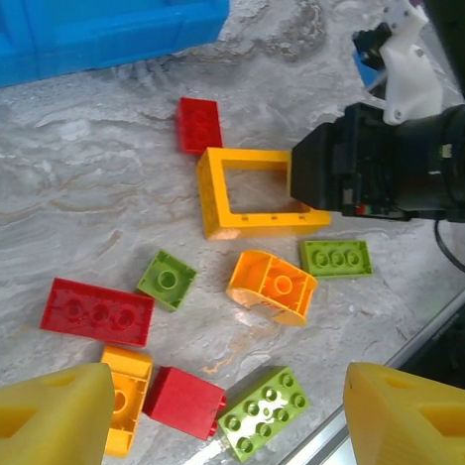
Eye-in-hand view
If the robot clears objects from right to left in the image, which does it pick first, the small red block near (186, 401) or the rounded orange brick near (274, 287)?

The rounded orange brick

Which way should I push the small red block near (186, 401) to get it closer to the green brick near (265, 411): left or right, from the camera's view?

Right

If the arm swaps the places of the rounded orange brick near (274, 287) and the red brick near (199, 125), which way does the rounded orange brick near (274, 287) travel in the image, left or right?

Left

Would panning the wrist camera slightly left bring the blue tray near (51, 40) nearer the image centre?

Yes

